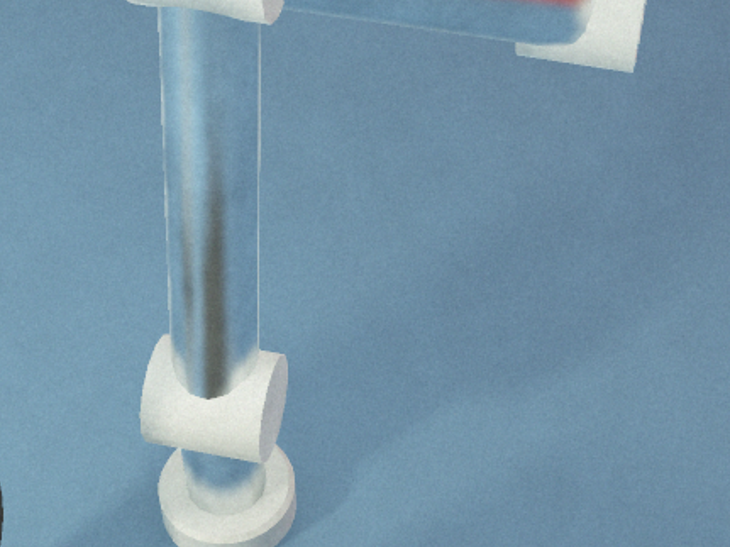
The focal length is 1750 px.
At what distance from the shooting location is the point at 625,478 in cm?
128.9

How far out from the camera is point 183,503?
4.062 ft

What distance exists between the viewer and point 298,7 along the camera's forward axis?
3.302 ft

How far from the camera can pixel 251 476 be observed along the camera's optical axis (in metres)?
1.21

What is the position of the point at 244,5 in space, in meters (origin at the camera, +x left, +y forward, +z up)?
(0.065, 0.946, 0.144)

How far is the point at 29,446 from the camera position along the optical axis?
131.3 centimetres

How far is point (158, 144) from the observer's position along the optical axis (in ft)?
4.96

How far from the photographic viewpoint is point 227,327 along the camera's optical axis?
1.10 meters

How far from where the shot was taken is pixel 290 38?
5.241 ft

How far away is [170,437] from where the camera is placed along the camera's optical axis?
1150mm
